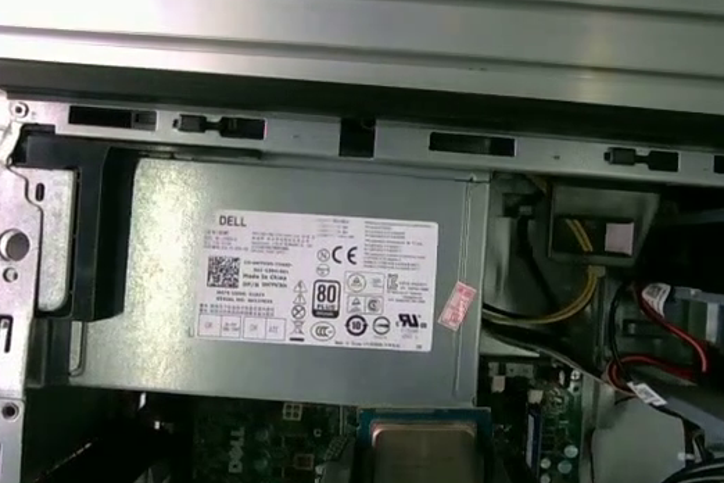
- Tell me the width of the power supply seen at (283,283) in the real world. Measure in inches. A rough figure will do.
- 3 inches wide.
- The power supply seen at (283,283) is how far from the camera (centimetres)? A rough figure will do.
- The depth is 18 centimetres.
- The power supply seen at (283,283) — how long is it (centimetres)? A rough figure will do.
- Around 11 centimetres, longest side.
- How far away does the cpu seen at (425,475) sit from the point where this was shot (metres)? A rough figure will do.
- Somewhere near 0.15 metres.
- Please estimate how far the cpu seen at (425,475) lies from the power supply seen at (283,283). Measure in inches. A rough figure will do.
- 3 inches
